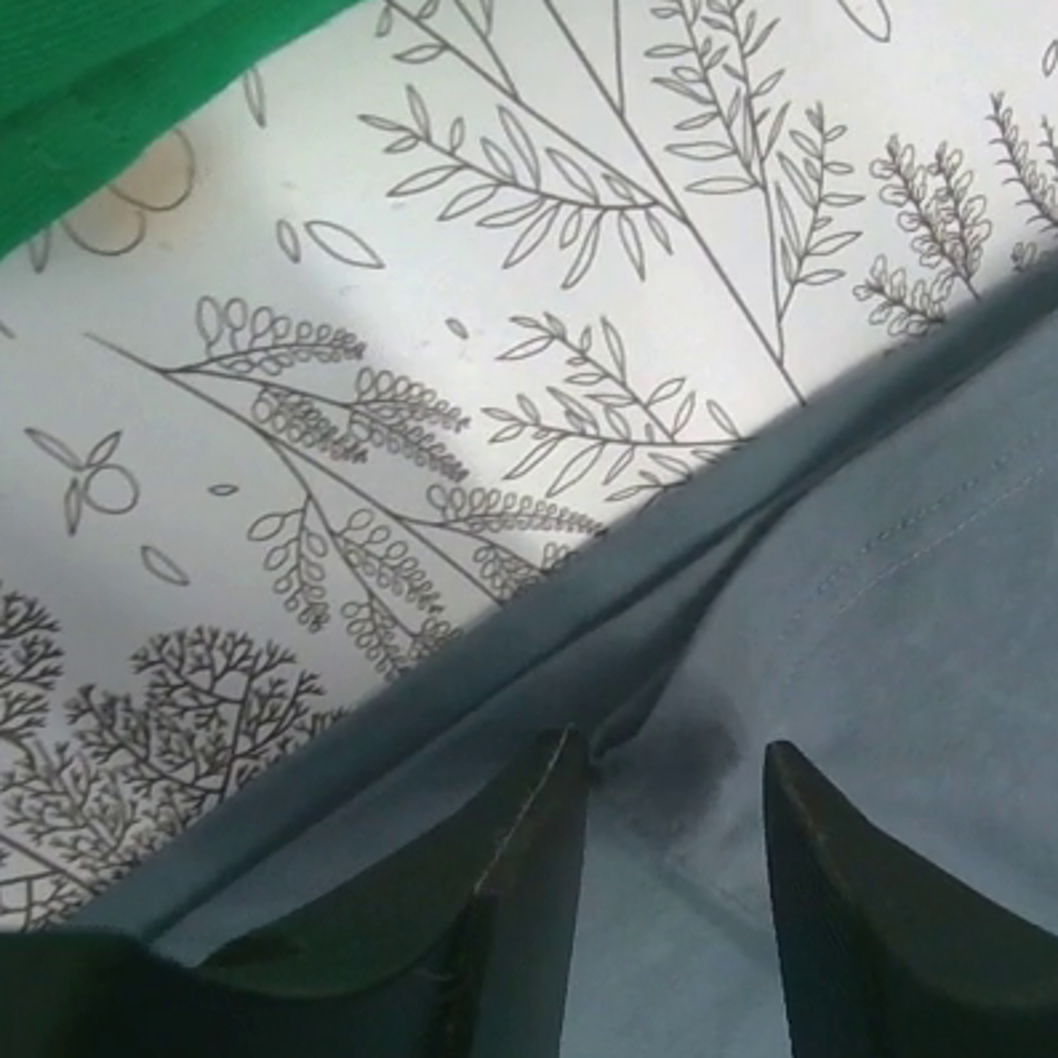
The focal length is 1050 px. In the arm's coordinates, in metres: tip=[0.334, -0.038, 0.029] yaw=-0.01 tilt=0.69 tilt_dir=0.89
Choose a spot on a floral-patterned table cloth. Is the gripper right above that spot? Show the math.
Floral-patterned table cloth: pixel (491, 259)
Where the gripper would land: (636, 735)
Offset right in the picture ≈ -0.017 m
Offset up in the picture ≈ 0.068 m
Picture right, in the arm's axes = (cos(yaw), sin(yaw)) = (cos(-0.01), sin(-0.01)) = (1.000, -0.010)
Picture up, in the arm's axes = (-sin(yaw), cos(yaw)) = (0.010, 1.000)
Move = offset right × picture right + offset up × picture up = -0.017 × (1.000, -0.010) + 0.068 × (0.010, 1.000) = (-0.016, 0.068) m
Goal = tip + move = (0.334, -0.038) + (-0.016, 0.068) = (0.318, 0.030) m
Length of the move = √((-0.016)² + 0.068²) = 0.070 m
Lined up (within 0.02 m)? 0.070 ≥ 0.02, so no
